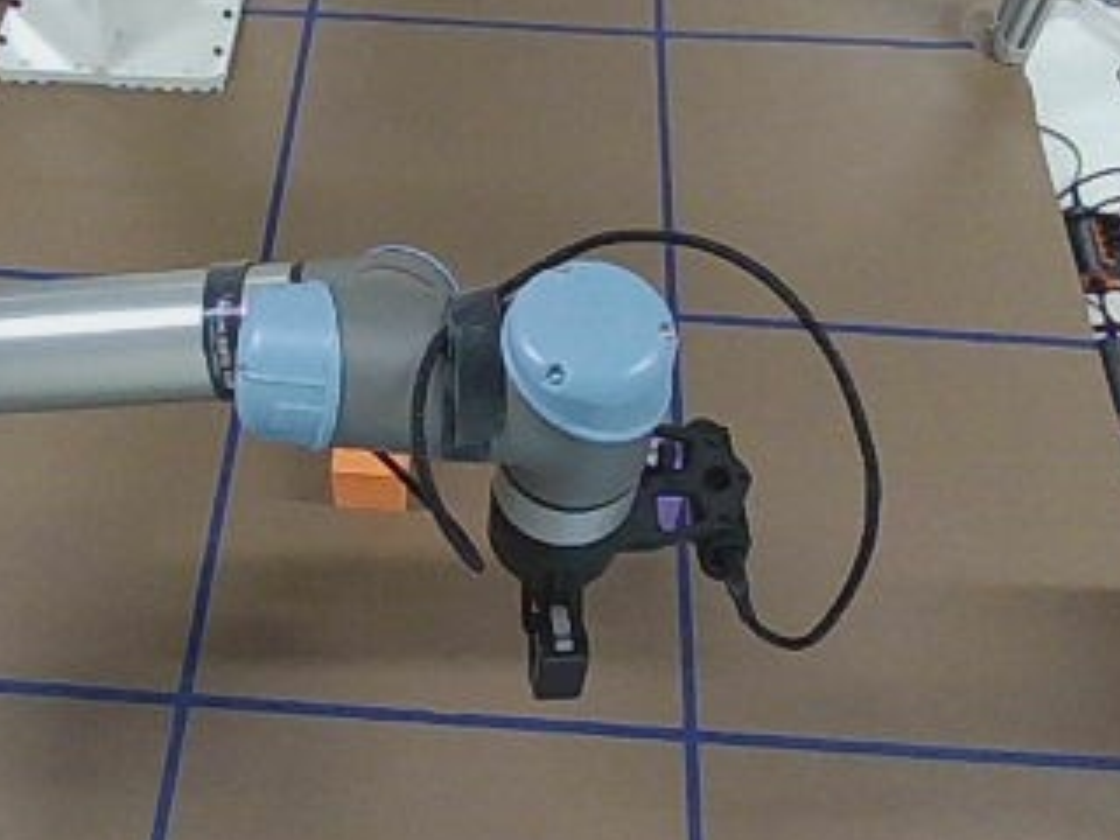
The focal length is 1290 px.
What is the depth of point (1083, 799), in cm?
97.5
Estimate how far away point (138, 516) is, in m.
1.112
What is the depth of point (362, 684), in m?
1.029
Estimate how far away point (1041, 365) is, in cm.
120.2
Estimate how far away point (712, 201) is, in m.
1.318
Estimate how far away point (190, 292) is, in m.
0.704
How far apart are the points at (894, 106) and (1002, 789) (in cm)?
72.6
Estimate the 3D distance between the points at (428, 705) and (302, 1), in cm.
84.1
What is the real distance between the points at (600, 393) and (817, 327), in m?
0.747
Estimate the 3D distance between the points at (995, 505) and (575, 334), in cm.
72.9
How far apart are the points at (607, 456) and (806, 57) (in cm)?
100.3
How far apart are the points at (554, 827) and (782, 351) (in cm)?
49.3
